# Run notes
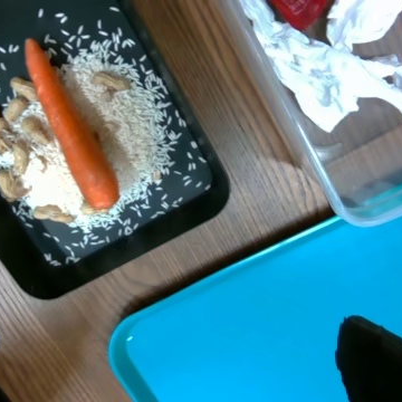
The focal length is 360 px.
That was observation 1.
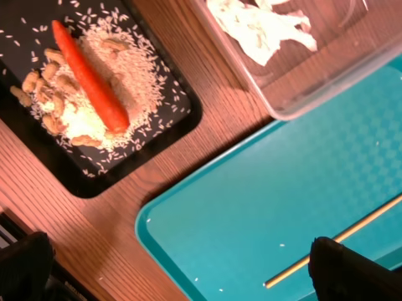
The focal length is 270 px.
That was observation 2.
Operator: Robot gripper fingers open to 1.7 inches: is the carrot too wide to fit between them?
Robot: no
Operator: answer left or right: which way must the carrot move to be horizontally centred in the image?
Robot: right
